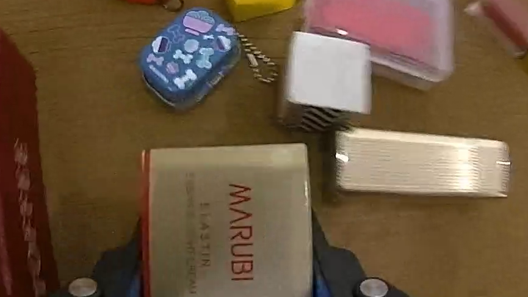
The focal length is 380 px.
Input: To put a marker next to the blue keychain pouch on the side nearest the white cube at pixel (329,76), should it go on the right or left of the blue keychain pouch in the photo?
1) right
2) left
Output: 1
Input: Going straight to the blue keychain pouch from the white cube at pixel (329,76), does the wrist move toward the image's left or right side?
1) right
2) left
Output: 2
